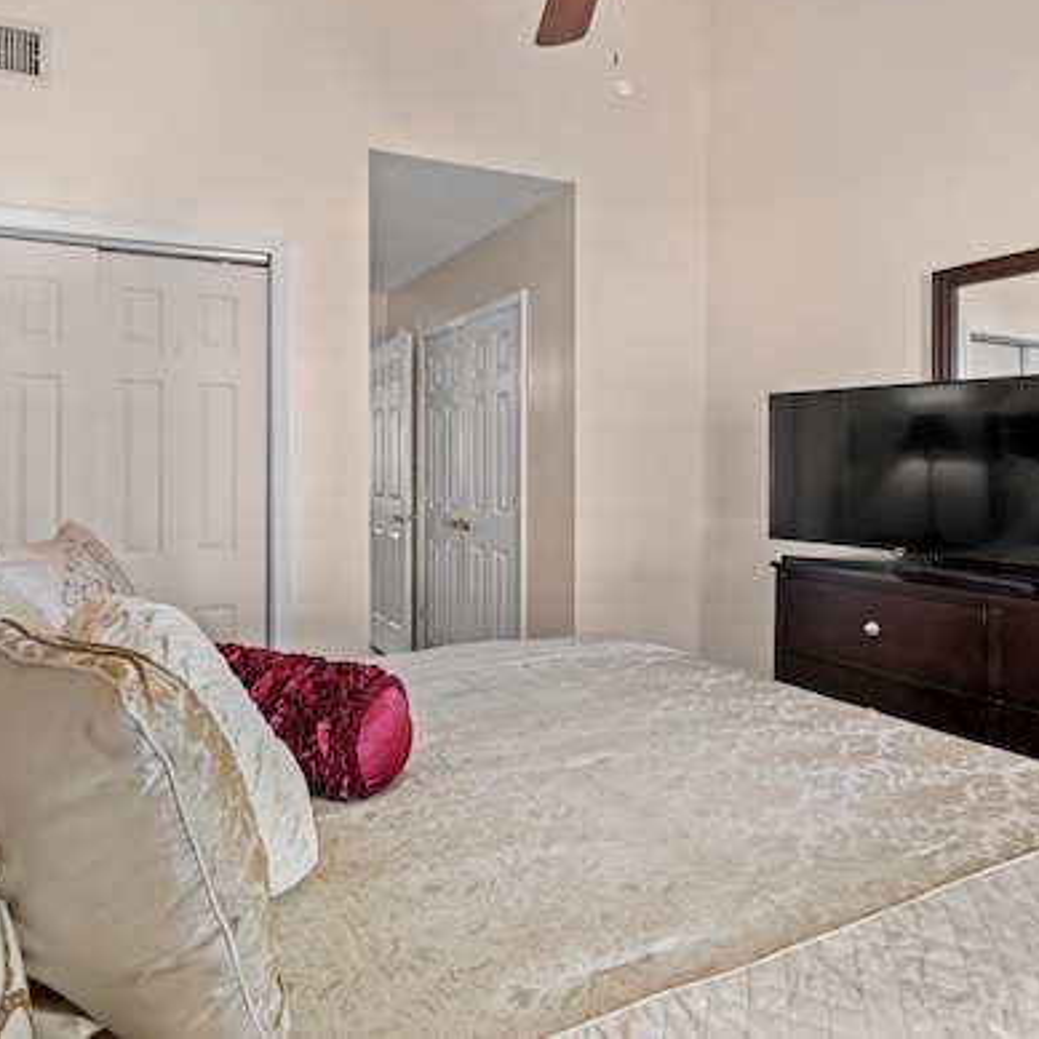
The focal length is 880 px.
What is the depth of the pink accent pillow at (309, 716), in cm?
124.7
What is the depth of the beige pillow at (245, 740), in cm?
97.9
